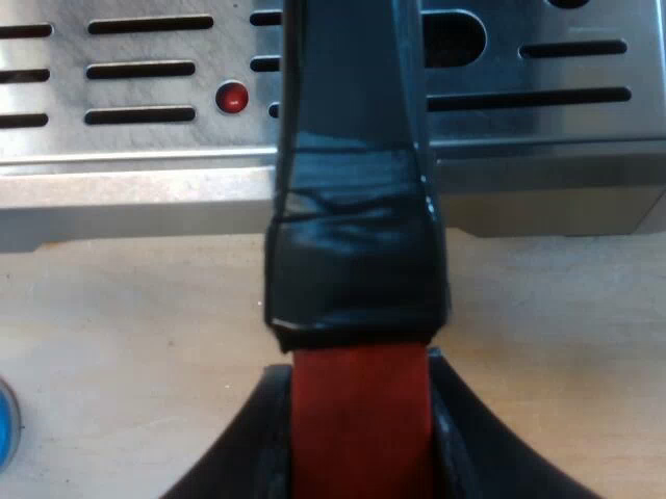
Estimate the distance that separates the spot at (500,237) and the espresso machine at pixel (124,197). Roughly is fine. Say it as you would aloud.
fourteen centimetres

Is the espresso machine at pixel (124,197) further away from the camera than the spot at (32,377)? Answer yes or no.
no

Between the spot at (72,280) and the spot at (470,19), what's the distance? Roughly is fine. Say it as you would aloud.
eighteen centimetres

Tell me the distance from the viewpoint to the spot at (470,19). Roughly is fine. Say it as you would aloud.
twenty-one centimetres

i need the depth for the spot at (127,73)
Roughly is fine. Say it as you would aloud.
twenty-one centimetres

